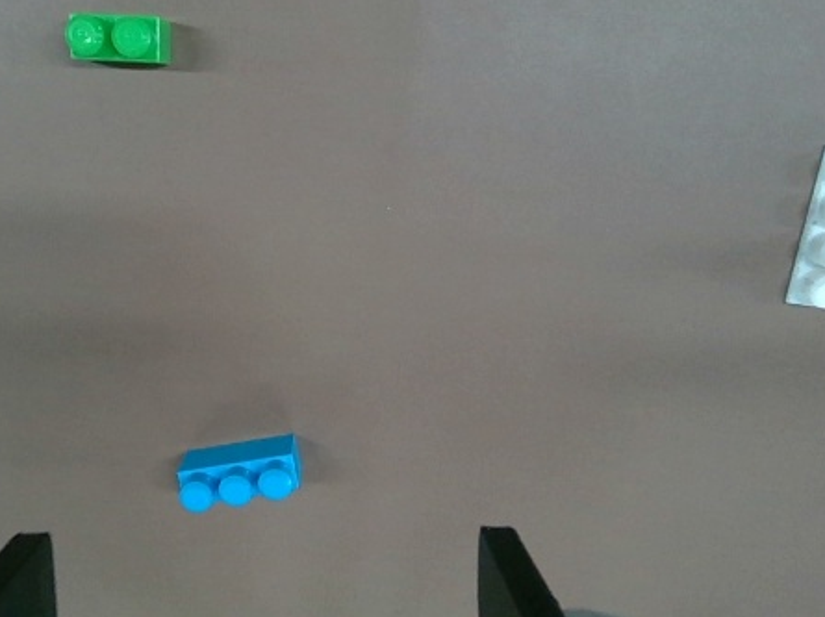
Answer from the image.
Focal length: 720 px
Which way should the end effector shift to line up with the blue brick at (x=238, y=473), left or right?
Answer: left
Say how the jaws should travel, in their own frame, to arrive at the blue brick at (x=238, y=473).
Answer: left by 5.2 cm, down by 13.5 cm and forward by 40.0 cm
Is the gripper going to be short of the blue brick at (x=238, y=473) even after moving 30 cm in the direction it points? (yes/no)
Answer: yes
